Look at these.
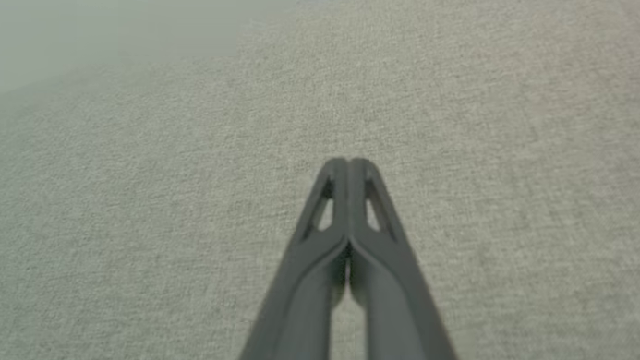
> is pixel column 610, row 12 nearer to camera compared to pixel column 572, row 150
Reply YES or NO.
NO
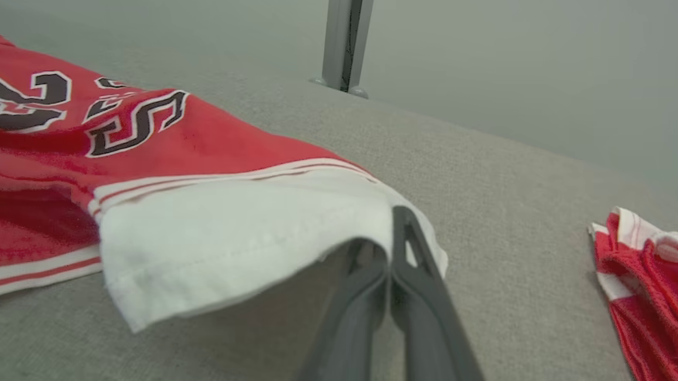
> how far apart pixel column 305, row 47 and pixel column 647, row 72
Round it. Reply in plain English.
The direct distance between pixel column 305, row 47 and pixel column 647, row 72 works out to 56 cm.
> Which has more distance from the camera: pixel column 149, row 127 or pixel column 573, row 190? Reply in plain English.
Seen from the camera, of pixel column 573, row 190 and pixel column 149, row 127 the further one is pixel column 573, row 190.
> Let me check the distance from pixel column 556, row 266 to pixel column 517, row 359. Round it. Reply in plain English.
A straight line from pixel column 556, row 266 to pixel column 517, row 359 would be 8 cm long.
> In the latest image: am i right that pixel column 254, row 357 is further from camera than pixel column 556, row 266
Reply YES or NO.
NO
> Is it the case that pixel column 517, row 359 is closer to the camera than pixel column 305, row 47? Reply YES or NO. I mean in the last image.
YES
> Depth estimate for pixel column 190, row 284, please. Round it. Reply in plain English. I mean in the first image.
Pixel column 190, row 284 appears at a camera distance of 19 cm.
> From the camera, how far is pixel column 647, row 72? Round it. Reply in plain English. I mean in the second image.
Pixel column 647, row 72 appears at a camera distance of 53 cm.
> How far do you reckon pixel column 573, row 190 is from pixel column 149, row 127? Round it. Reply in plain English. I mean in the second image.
A straight line from pixel column 573, row 190 to pixel column 149, row 127 would be 32 cm long.
